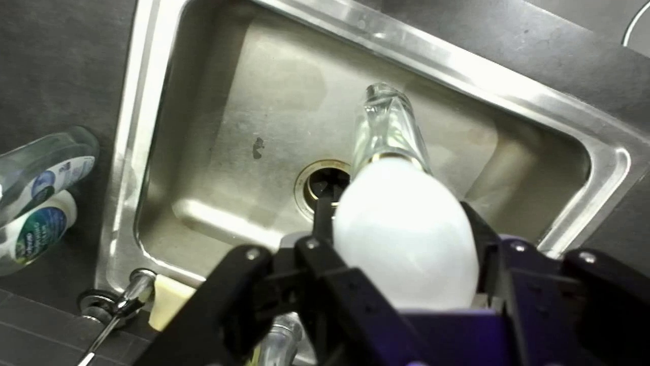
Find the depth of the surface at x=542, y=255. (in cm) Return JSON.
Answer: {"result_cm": 11.8}
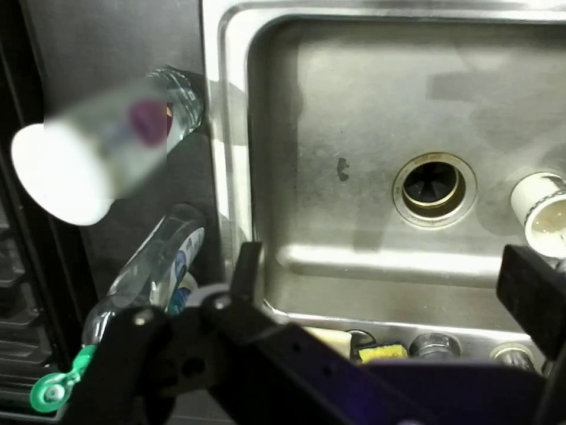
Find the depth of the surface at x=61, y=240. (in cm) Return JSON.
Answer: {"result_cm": 53.7}
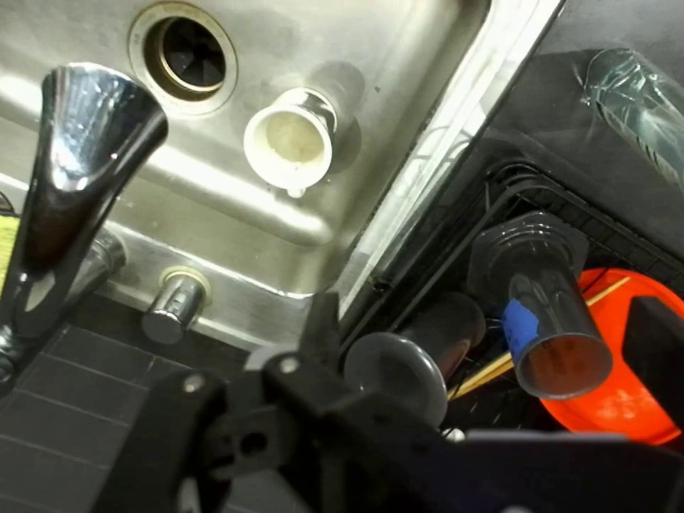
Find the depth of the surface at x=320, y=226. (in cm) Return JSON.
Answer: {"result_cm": 62.2}
